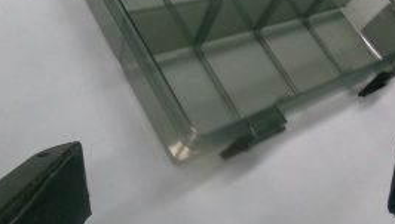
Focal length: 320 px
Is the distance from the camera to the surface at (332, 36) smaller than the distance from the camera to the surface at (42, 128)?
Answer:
no
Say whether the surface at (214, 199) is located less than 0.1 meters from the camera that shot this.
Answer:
no
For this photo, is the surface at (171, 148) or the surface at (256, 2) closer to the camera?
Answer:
the surface at (171, 148)
